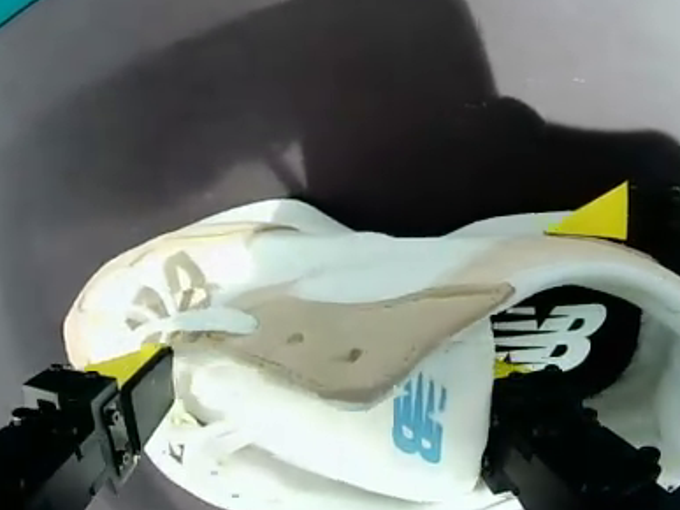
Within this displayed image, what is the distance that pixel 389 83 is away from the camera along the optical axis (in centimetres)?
16.3

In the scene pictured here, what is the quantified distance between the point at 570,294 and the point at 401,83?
12.0cm

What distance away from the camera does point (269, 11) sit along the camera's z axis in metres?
0.167

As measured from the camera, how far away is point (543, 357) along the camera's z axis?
5.08 inches

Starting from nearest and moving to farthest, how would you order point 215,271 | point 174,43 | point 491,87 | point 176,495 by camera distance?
point 215,271, point 491,87, point 174,43, point 176,495

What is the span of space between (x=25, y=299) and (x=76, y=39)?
22.3cm

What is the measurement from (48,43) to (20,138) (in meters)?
0.086

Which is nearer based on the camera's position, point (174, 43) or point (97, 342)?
point (97, 342)

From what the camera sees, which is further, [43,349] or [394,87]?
[43,349]

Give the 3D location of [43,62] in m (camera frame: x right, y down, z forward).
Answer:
(-0.245, -0.153, 0.202)

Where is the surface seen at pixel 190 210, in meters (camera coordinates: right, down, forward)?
(-0.081, -0.023, 0.190)

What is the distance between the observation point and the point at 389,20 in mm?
158

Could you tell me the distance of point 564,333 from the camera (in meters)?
0.125

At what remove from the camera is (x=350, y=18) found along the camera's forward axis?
0.161 meters

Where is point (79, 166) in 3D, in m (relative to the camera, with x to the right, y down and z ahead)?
(-0.177, -0.056, 0.203)

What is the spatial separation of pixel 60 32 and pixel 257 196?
234mm

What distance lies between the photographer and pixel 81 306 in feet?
0.482

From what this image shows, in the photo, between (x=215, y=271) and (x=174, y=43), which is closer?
(x=215, y=271)

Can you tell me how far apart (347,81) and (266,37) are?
53 millimetres

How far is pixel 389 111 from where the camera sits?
165 mm

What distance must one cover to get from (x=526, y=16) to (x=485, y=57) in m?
0.036

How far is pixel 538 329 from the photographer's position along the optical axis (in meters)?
0.128

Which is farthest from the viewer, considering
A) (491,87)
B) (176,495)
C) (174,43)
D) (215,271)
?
(176,495)
